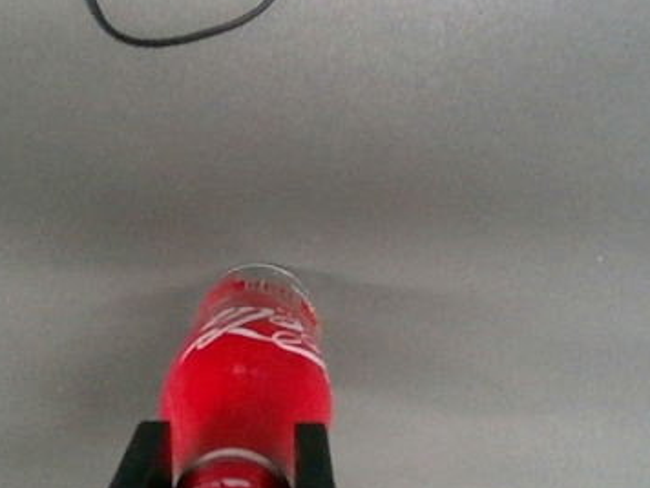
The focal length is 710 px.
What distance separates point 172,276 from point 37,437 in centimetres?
9.8

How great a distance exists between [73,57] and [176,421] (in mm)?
182

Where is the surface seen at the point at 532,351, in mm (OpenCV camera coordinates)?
(92, 48, 324)

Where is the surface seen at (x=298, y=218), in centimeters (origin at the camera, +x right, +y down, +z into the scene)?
(-1.2, -1.1, 30.7)

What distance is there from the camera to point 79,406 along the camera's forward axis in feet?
1.02

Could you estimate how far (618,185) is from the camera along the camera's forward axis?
1.037ft

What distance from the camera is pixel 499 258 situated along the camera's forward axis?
31.7 cm

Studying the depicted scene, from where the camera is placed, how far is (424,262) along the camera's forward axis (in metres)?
0.31

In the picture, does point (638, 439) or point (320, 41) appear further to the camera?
point (638, 439)

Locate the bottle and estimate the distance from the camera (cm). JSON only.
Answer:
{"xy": [245, 377], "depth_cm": 17.9}

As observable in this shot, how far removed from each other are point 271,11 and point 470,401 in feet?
0.63

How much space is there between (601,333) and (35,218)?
25.6 cm

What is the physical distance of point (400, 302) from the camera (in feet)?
1.04

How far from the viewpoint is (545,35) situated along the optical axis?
0.30 metres

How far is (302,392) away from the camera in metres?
0.18

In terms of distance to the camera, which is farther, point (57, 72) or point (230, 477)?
point (57, 72)

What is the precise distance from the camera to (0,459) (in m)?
0.31

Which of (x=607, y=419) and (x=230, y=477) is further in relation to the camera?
(x=607, y=419)
